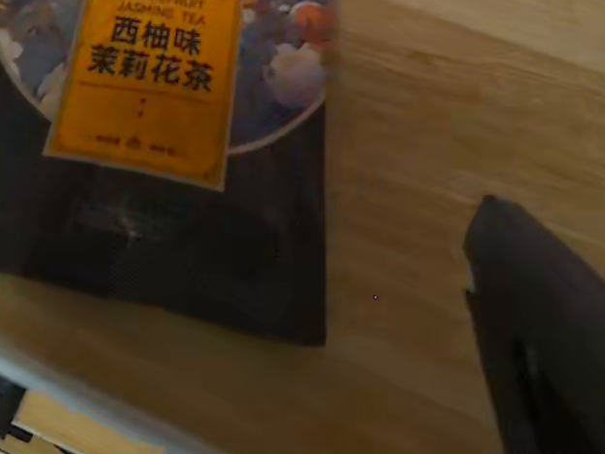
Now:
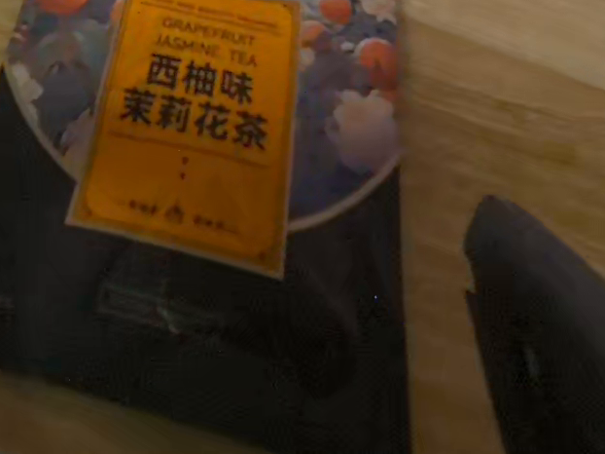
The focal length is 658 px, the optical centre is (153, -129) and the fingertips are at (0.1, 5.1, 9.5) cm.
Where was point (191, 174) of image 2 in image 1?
[148, 112]
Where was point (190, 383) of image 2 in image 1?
[144, 273]
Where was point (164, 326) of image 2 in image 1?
[125, 232]
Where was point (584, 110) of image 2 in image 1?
[485, 57]
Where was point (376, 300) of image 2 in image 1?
[301, 208]
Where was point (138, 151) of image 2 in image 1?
[103, 95]
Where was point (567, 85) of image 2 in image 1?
[471, 37]
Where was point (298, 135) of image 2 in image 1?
[238, 79]
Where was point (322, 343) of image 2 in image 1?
[254, 241]
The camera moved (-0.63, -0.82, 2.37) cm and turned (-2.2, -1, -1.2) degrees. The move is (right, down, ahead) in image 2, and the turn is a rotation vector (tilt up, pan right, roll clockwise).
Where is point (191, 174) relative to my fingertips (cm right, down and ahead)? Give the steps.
Match in image 1: (148, 112)
Lens distortion: small
Without the rotation = (148, 112) rotated by (2.2, 1, 1.2) degrees = (155, 84)
Parallax in y = 84 − 174 = -90 px
Pixels from centre = 84 − (-129) = 213 px
Depth = (focal length × move down − pixels from centre × move ahead) ÷ parallax = (658 × (-0.82) − 213 × 2.37) ÷ (-90) = (-539.56 − 504.81) ÷ (-90) = -1044.37 ÷ (-90) = 11.6 cm
Right of the camera ≈ 0.7 cm
Down from the camera ≈ 5.0 cm
From the fingertips = (right, down, depth) − fingertips = (0.7, 5.0, 11.6) − (0.1, 5.1, 9.5) = (0.6, -0.1, 2.1) cm
Between the fingers? no
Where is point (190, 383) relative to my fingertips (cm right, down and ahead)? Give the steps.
Match in image 1: (144, 273)
Lens distortion: small
Without the rotation = (144, 273) rotated by (2.2, 1, 1.2) degrees = (148, 239)
Parallax in y = 239 − 383 = -144 px
Pixels from centre = 239 − (-129) = 368 px
Depth = (focal length × move down − pixels from centre × move ahead) ÷ parallax = (658 × (-0.82) − 368 × 2.37) ÷ (-144) = (-539.56 − 872.16) ÷ (-144) = -1411.72 ÷ (-144) = 9.8 cm
Right of the camera ≈ 0.6 cm
Down from the camera ≈ 7.1 cm
From the fingertips = (right, down, depth) − fingertips = (0.6, 7.1, 9.8) − (0.1, 5.1, 9.5) = (0.5, 2.0, 0.3) cm
Between the fingers? no
